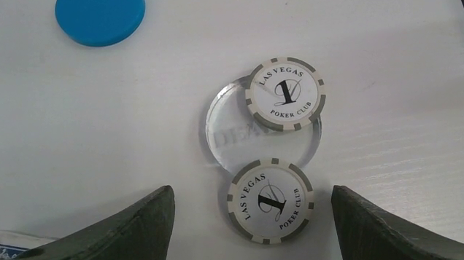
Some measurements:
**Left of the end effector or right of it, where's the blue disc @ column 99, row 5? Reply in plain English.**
The lateral correction needed for the blue disc @ column 99, row 5 is to the left.

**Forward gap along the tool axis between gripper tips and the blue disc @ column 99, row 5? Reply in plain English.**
Along the tool axis, the blue disc @ column 99, row 5 sits beyond the tool tip by 4 inches.

